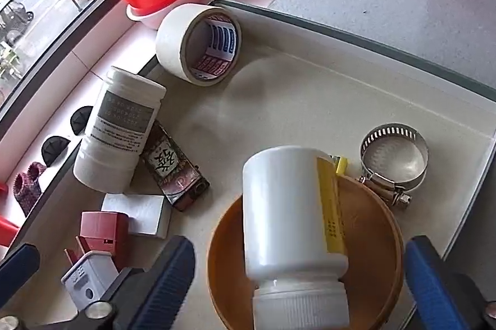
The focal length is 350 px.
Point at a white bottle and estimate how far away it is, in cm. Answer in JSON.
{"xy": [296, 260], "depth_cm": 10.3}
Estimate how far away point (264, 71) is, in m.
0.22
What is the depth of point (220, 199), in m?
0.18
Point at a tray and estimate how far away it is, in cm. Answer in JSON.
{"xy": [306, 83], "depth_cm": 21.0}
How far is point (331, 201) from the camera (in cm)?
11.7
